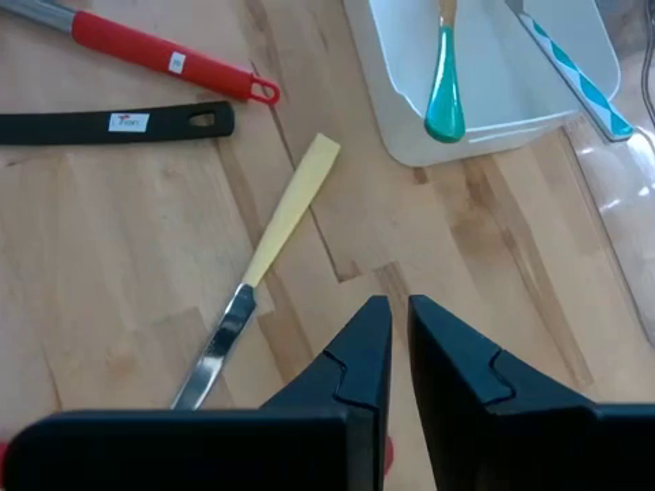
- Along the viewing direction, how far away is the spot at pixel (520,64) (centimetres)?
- 30.3 cm
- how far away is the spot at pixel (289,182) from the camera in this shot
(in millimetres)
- 302 mm
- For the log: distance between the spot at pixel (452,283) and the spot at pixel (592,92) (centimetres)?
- 14.4 cm
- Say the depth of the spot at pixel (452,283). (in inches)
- 11.9 in
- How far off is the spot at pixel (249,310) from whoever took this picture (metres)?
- 0.282 m
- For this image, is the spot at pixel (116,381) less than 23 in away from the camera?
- yep
